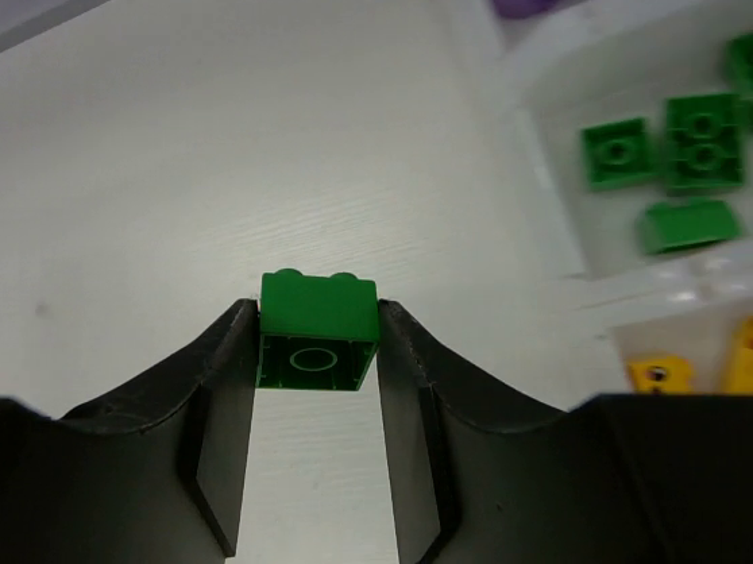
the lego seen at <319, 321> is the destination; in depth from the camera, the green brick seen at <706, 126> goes closer
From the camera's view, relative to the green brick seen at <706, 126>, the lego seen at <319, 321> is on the left.
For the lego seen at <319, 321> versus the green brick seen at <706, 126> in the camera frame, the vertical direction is down.
